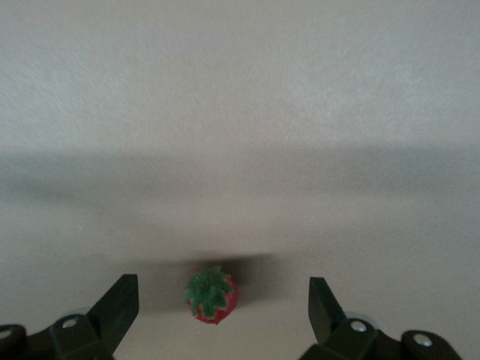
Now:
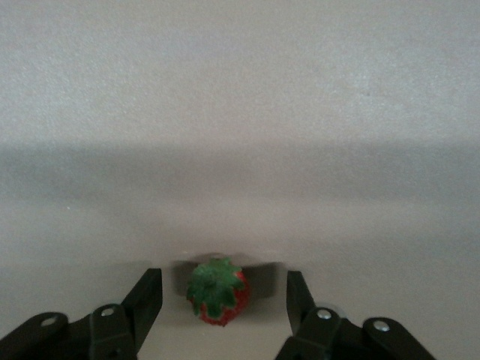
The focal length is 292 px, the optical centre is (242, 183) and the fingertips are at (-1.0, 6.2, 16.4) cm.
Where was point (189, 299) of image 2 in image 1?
[187, 302]
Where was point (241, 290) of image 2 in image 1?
[231, 293]
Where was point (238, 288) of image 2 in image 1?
[228, 291]
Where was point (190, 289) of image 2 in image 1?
[188, 294]
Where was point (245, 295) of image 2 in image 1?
[235, 296]
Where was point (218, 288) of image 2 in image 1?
[211, 292]
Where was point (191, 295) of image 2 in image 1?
[189, 298]
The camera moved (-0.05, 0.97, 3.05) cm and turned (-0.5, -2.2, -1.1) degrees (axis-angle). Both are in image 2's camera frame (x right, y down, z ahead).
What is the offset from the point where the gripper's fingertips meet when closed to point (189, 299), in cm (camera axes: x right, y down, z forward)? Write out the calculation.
Same point in image 1: (187, 302)
Lens distortion: small
With the camera's turn undone = (187, 302) rotated by (0.5, 2.2, 1.1) degrees = (196, 297)
Disparity in x = 196 - 189 = 7 px, too small to triangulate
Depth by eye ≈ 14.6 cm
Right of the camera = (x - centre x) × depth / focal length = (189 - 242) × 14.6 / 292 = -2.6 cm
Down from the camera = (y - centre y) × depth / focal length = (299 - 183) × 14.6 / 292 = 5.8 cm
Offset = (right, down, depth) - fingertips = (-2.6, 5.8, 14.6) - (-1.0, 6.2, 16.4) = (-1.6, -0.4, -1.8) cm
Between the fingers? yes
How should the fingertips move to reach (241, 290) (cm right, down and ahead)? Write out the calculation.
Same point in image 1: (231, 293)
Lens distortion: small
With the camera's turn undone = (231, 293) rotated by (0.5, 2.2, 1.1) degrees = (240, 290)
Disparity in x = 240 - 241 = -1 px, too small to triangulate
Depth by eye ≈ 14.5 cm
Right of the camera = (x - centre x) × depth / focal length = (241 - 242) × 14.5 / 292 = 0.0 cm
Down from the camera = (y - centre y) × depth / focal length = (290 - 183) × 14.5 / 292 = 5.3 cm
Offset = (right, down, depth) - fingertips = (0.0, 5.3, 14.5) - (-1.0, 6.2, 16.4) = (1.0, -0.9, -1.9) cm
Between the fingers? maybe
